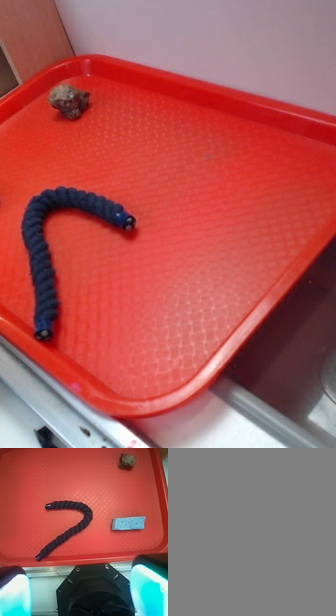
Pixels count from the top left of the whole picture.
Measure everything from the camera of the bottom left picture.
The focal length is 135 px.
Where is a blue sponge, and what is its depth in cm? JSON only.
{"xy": [128, 524], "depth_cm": 28.4}
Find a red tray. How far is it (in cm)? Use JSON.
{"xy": [76, 457], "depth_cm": 31.6}
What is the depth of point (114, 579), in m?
0.267
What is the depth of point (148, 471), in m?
0.314
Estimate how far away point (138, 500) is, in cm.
30.6
